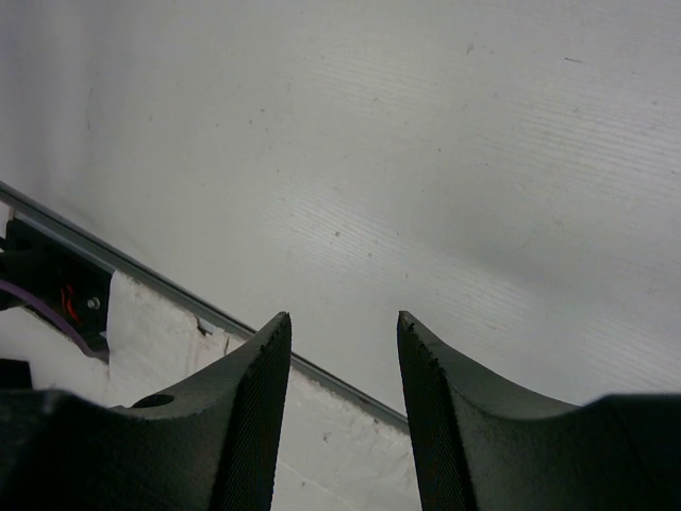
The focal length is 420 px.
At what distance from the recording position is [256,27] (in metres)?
0.34

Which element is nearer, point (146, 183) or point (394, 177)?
point (394, 177)

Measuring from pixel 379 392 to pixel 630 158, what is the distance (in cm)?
23.6

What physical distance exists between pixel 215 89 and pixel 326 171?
133 mm

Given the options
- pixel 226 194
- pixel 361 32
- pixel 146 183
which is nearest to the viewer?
pixel 361 32

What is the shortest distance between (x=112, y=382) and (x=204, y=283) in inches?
7.89

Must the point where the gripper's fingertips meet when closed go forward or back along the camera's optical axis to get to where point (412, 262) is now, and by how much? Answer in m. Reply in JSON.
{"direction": "forward", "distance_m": 0.160}

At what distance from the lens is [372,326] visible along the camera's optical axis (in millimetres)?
330

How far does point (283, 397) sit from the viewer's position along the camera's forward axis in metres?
0.13

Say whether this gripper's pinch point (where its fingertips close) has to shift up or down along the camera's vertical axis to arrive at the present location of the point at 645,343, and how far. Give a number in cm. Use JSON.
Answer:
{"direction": "down", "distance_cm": 3.1}

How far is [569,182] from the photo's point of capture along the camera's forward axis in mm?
258

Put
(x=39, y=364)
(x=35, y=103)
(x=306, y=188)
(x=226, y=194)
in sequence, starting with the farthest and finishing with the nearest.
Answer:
(x=39, y=364)
(x=35, y=103)
(x=226, y=194)
(x=306, y=188)

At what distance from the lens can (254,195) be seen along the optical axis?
1.191 ft

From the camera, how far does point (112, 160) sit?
0.44 metres

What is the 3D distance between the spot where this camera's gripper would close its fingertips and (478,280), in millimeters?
168

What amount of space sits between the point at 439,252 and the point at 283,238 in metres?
0.13

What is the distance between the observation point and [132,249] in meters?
0.44

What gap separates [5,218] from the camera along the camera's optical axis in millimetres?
524

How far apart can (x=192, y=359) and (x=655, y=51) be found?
0.43 meters

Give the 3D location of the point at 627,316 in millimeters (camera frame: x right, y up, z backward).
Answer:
(170, -33, -254)

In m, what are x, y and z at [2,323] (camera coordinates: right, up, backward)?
(-0.482, -0.085, -0.576)

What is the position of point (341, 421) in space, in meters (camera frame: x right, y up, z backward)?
(-0.007, -0.132, -0.348)

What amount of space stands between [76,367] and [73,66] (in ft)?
1.16

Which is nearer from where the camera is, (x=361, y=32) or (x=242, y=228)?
(x=361, y=32)

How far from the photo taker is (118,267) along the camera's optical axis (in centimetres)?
44.7

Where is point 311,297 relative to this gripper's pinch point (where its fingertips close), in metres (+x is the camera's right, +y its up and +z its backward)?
(-0.030, -0.012, -0.202)

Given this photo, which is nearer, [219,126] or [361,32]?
[361,32]
